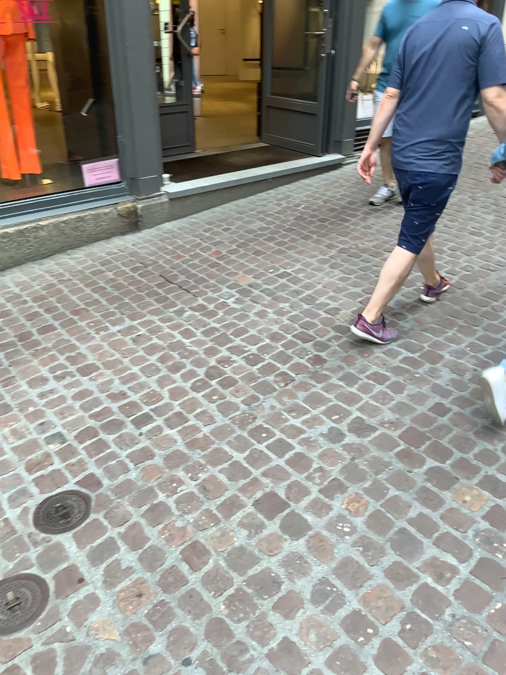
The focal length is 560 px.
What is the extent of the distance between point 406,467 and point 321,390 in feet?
1.85

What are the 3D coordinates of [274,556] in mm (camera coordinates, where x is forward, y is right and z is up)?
(1782, 70, -719)

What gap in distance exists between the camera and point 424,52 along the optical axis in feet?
7.82

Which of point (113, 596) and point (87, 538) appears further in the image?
point (87, 538)

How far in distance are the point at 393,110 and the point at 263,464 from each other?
1.71 m

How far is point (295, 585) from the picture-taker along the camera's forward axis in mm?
1689

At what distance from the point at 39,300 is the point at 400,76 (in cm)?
234

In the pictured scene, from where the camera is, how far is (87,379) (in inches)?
105

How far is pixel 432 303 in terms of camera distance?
3.18 metres

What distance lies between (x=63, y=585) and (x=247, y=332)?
1579mm

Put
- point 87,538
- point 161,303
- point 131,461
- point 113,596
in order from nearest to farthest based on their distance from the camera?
point 113,596
point 87,538
point 131,461
point 161,303

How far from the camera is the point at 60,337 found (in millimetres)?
3010

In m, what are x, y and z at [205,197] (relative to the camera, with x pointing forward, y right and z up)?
(4.61, -0.38, 1.09)

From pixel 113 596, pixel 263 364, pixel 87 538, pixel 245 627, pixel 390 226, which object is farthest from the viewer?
pixel 390 226

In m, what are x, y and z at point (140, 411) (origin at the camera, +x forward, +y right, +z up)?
(2.46, -0.49, -0.36)

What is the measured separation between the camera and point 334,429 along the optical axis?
231cm

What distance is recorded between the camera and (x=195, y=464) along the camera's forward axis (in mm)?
2172

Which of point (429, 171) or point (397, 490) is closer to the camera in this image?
point (397, 490)

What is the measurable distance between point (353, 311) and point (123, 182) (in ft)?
6.97

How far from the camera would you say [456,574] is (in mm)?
1697

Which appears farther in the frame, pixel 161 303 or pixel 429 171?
pixel 161 303

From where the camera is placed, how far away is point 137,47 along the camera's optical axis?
12.5 ft

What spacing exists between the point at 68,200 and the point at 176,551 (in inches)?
115
